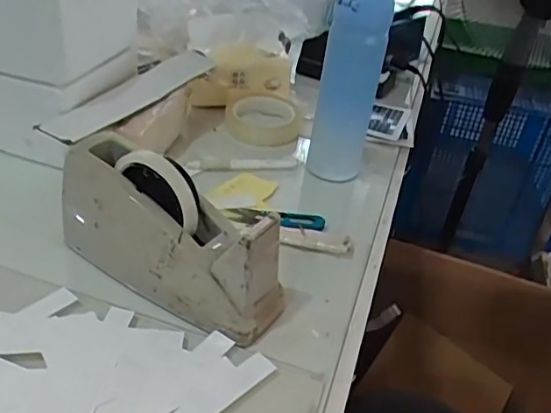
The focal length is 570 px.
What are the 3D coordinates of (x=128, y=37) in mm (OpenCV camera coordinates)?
(-182, -210, 706)

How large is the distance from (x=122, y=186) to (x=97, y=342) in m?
0.129

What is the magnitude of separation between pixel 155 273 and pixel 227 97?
1.327 ft

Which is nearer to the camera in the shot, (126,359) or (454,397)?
(126,359)

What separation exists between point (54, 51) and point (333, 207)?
1.207ft

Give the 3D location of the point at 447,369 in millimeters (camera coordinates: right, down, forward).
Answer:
(319, 304, 1081)

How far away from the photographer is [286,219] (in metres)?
0.612

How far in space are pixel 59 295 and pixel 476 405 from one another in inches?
34.16

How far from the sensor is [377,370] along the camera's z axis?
3.619ft

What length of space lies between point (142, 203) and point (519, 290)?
0.734 meters

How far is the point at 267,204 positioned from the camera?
25.76 inches

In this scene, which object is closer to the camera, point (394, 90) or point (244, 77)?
point (244, 77)

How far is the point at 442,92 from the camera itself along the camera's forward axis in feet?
5.317

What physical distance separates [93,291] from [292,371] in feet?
0.670

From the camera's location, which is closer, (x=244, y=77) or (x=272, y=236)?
(x=272, y=236)

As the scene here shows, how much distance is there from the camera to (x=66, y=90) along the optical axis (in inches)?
23.54

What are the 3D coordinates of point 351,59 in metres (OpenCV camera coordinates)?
(0.084, -0.164, 0.640)

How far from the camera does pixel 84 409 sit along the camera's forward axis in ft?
1.310

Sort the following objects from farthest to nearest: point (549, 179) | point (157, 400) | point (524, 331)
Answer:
point (549, 179), point (524, 331), point (157, 400)

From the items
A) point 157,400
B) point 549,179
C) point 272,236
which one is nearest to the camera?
point 157,400

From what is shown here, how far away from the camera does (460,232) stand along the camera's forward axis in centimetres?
187.4

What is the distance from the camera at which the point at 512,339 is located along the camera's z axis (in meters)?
1.025

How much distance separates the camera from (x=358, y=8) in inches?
23.26
